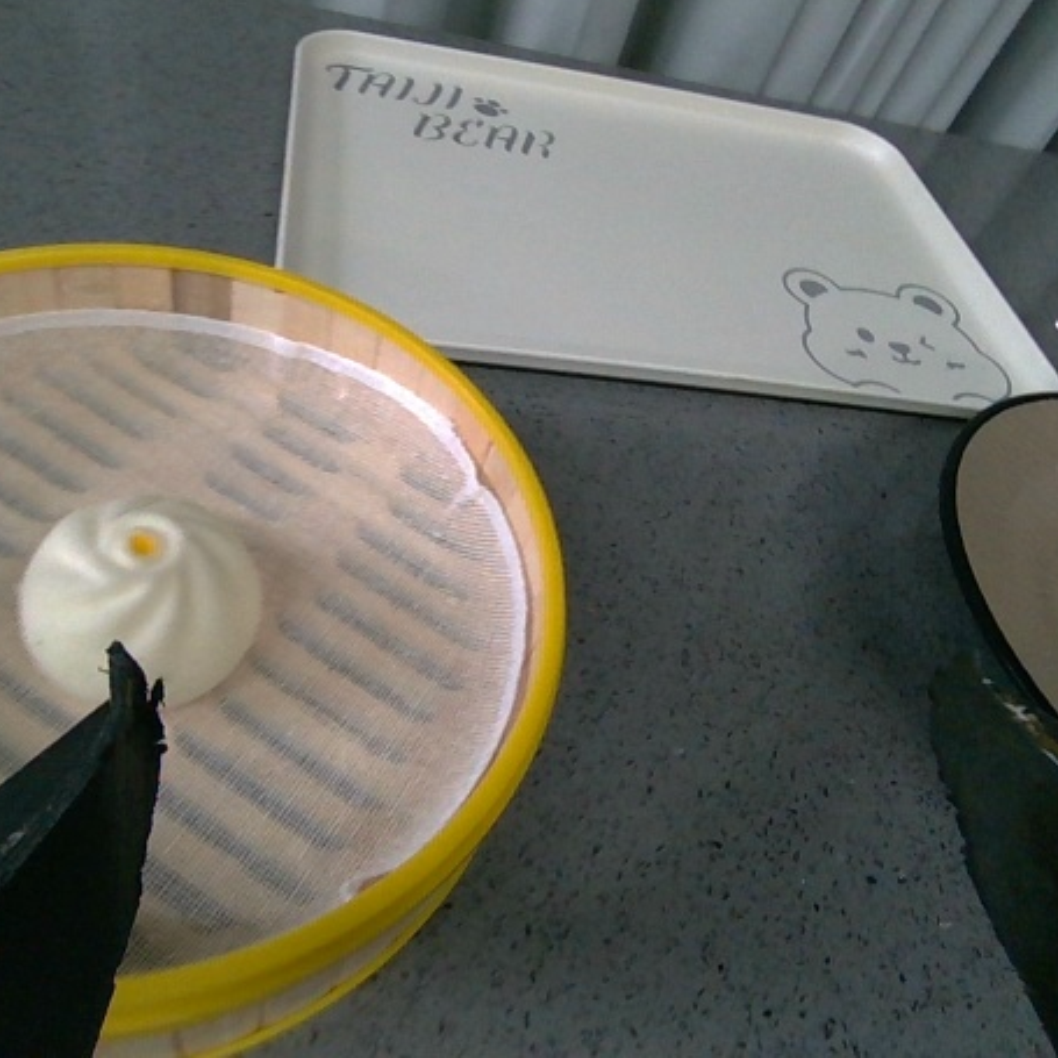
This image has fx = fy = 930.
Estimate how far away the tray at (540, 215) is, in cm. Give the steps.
Physical span ≈ 39.6 cm
Opposite edges: (287, 174), (1006, 302)
Apparent span = √((1006 - 287)² + (302 - 174)²) = 730 px
Distance = focal length · physical span / apparent span = 930 · 39.6 / 730 = 50.4 cm
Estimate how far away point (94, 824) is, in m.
0.082
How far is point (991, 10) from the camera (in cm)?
58.2
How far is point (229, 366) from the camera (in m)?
0.304
